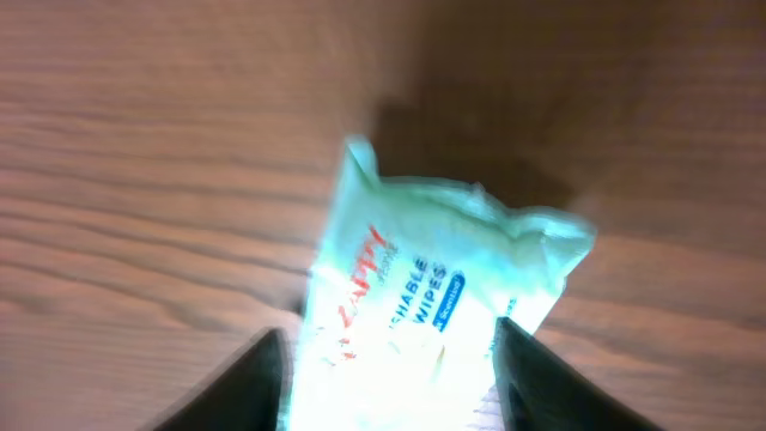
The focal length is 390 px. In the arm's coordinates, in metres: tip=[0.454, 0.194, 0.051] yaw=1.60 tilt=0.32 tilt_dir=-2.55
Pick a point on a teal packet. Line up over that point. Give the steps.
Teal packet: at (437, 262)
Going straight down, the gripper lands at: (391, 321)
Error right in the picture ≈ 0.013 m
Error up in the picture ≈ 0.019 m
Picture right, in the arm's axes = (cos(yaw), sin(yaw)) = (cos(1.60), sin(1.60)) = (-0.029, 1.000)
Picture up, in the arm's axes = (-sin(yaw), cos(yaw)) = (-1.000, -0.029)
Move = error right · picture right + error up · picture up = 0.013 · (-0.029, 1.000) + 0.019 · (-1.000, -0.029) = (-0.019, 0.012) m
New position = tip + move = (0.454, 0.194) + (-0.019, 0.012) = (0.435, 0.206) m
Length of the move = √((-0.019)² + 0.012²) = 0.022 m
Lined up already (within 0.02 m)? 0.022 ≥ 0.02, so no
